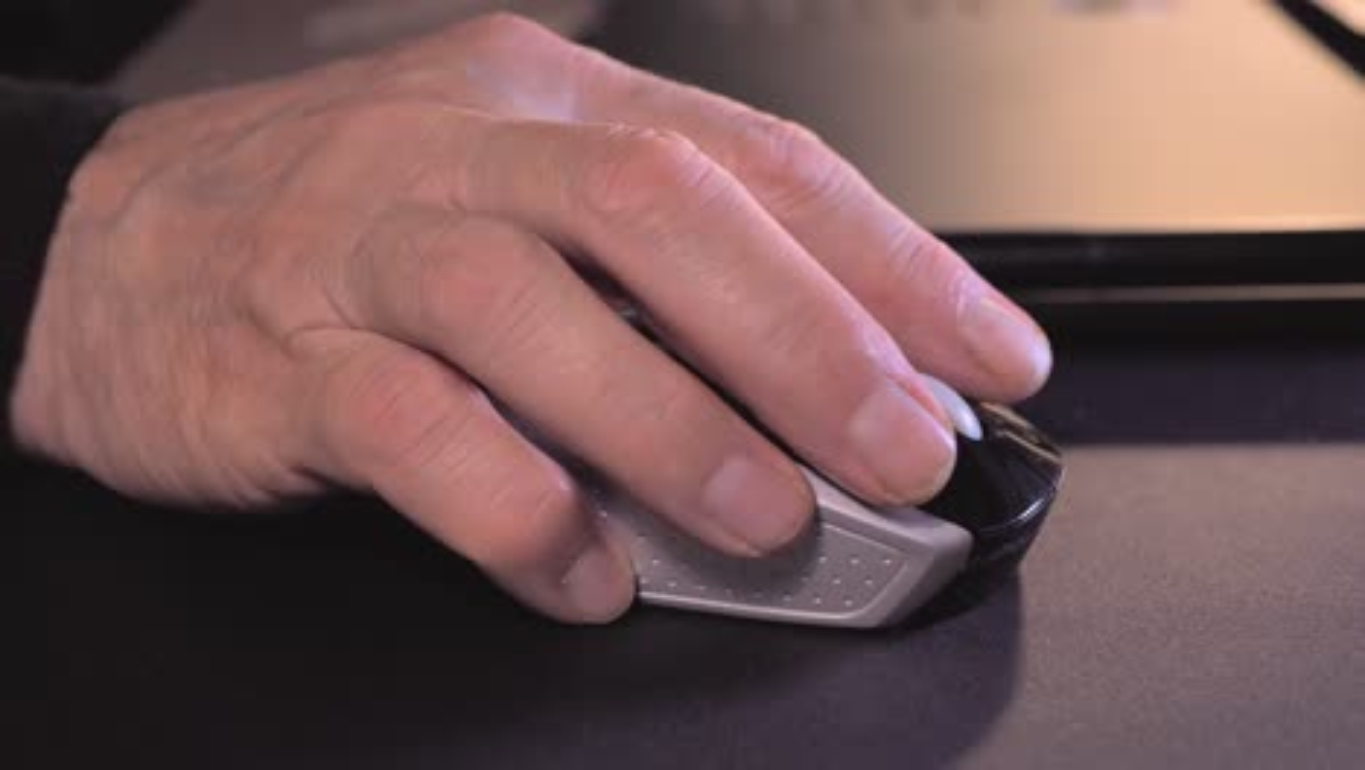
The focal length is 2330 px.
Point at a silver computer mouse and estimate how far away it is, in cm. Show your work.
Pixel: (861, 535)
Opposite edges: (640, 593), (1060, 482)
Apparent size = sqrt((1060 - 640)**2 + (593 - 482)**2) = 434 px
True size ~ 6.8 cm
Depth = focal length * true size / apparent size = 2330 * 6.8 / 434 = 36.5 cm
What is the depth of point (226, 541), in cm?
40.5
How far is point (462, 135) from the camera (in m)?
0.393
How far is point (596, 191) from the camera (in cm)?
37.0
